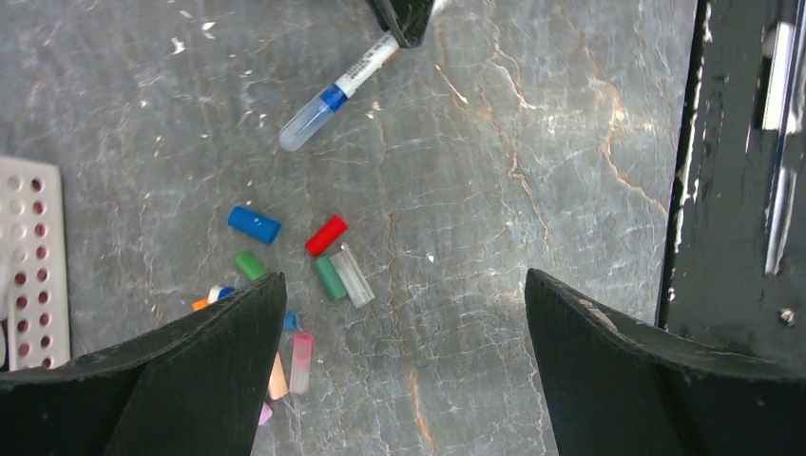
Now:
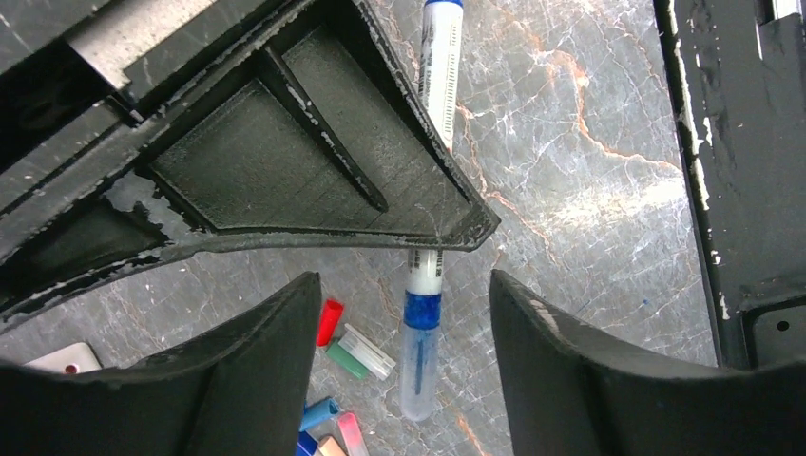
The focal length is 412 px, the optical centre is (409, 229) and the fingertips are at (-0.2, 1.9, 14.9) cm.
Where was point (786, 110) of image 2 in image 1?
[751, 197]
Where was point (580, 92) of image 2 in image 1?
[614, 122]
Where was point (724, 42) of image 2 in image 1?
[725, 129]
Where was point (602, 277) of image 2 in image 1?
[580, 280]
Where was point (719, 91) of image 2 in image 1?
[711, 164]
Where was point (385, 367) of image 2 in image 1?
[363, 296]
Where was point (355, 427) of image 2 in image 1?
[307, 350]
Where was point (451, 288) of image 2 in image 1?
[452, 244]
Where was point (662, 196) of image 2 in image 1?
[647, 229]
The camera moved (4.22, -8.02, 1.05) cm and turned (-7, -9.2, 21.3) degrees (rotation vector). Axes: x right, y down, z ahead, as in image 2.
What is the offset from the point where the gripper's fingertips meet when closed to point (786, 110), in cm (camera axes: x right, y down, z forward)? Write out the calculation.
Match in image 1: (751, 197)
Lens distortion: small
With the camera's turn undone = (751, 197) rotated by (7, 9.2, -21.3) degrees = (842, -26)
Shift in y = -26 - 110 = -136 px
Pixels from centre = -26 - 229 = -255 px
Depth = (focal length * move down - pixels from centre * move ahead) / shift = (412 * (-8.02) - (-255) * 1.05) / (-136) = (-3304.24 - (-267.75)) / (-136) = -3036.49 / (-136) = 22.3 cm
Right of the camera: about 20.6 cm
Down from the camera: about -6.5 cm
From the fingertips = (right, down, depth) - fingertips = (20.6, -6.5, 22.3) - (-0.2, 1.9, 14.9) = (20.8, -8.4, 7.4) cm
Would closing now pinch that exact spot? no
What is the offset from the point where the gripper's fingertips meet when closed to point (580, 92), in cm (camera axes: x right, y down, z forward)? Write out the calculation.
Match in image 1: (614, 122)
Lens distortion: small
With the camera's turn undone = (614, 122) rotated by (7, 9.2, -21.3) degrees = (644, -38)
Shift in y = -38 - 92 = -130 px
Pixels from centre = -38 - 229 = -267 px
Depth = (focal length * move down - pixels from centre * move ahead) / shift = (412 * (-8.02) - (-267) * 1.05) / (-130) = (-3304.24 - (-280.35)) / (-130) = -3023.89 / (-130) = 23.3 cm
Right of the camera = (x - centre x) * depth / focal length = (580 - 409) * 23.3 / 412 = 9.7 cm
Down from the camera = (y - centre y) * depth / focal length = (92 - 229) * 23.3 / 412 = -7.7 cm
From the fingertips = (right, down, depth) - fingertips = (9.7, -7.7, 23.3) - (-0.2, 1.9, 14.9) = (9.9, -9.6, 8.4) cm
Would closing now pinch that exact spot? no
